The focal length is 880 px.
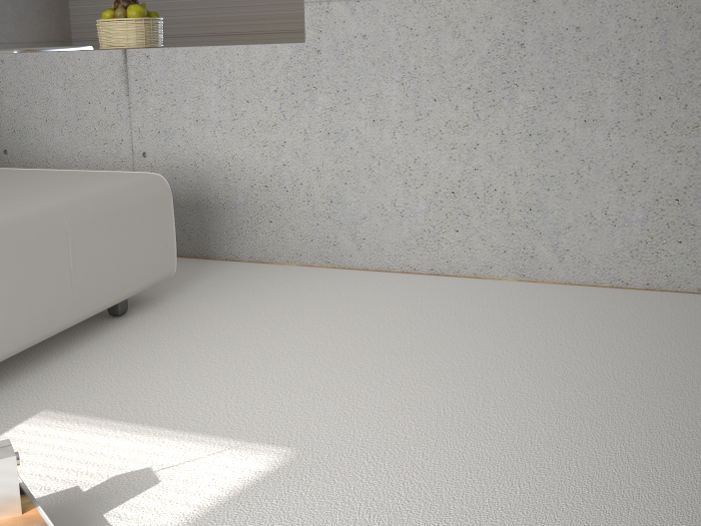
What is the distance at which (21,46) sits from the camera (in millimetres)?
8244

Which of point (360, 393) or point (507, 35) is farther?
point (507, 35)

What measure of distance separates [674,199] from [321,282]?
1451 millimetres

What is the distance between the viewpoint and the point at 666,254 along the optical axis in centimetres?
354

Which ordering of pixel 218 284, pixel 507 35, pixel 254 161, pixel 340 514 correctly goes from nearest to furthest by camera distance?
pixel 340 514 < pixel 507 35 < pixel 218 284 < pixel 254 161

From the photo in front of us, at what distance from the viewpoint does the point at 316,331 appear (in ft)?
10.4

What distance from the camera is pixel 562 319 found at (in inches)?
128

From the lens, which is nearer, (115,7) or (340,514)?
(340,514)

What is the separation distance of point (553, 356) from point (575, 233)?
0.89 meters

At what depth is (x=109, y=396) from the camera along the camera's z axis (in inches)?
104

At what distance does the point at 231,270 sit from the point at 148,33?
1396mm

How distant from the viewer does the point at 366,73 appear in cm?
376

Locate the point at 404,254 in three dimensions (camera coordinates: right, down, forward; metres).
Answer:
(0.24, -0.04, 3.90)

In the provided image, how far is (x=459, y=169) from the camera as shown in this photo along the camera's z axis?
12.2 feet

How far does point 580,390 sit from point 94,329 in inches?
68.0

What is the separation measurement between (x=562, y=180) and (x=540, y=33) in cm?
59

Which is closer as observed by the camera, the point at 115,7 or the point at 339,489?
the point at 339,489

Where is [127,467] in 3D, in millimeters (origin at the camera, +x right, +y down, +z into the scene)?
(-554, 506, 2206)

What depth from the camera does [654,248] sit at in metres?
3.55

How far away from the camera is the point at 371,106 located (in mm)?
3787

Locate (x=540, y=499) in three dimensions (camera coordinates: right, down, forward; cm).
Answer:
(42, 52, 204)

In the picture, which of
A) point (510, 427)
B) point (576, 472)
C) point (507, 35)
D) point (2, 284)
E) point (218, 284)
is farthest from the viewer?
point (218, 284)

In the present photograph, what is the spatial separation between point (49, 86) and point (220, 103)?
970 mm
